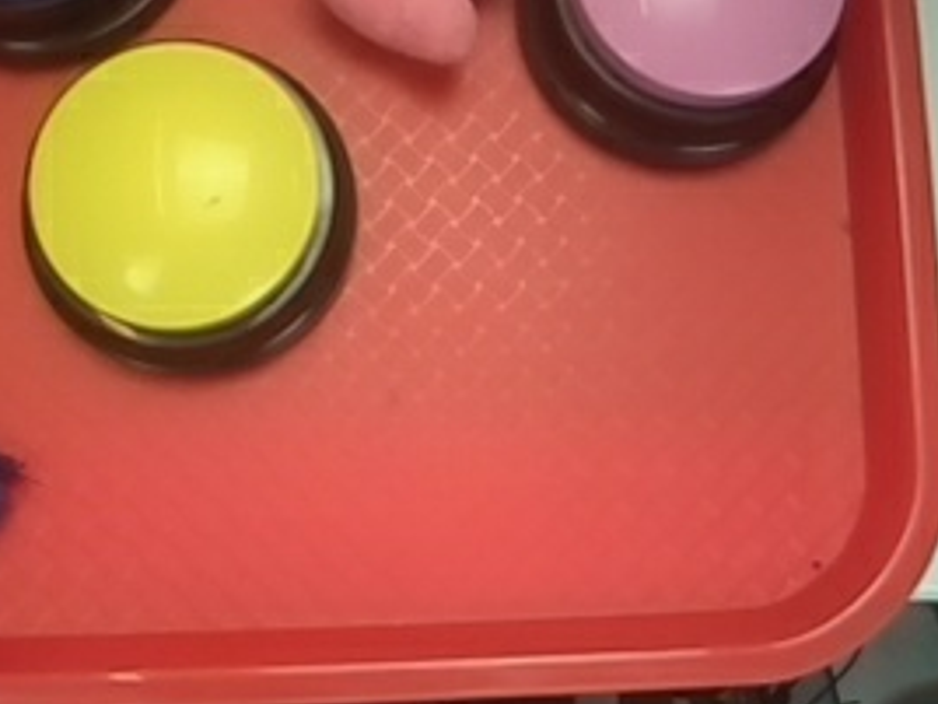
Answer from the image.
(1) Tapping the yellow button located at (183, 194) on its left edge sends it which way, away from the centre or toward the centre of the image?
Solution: Toward the centre
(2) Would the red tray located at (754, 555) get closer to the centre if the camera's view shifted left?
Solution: No
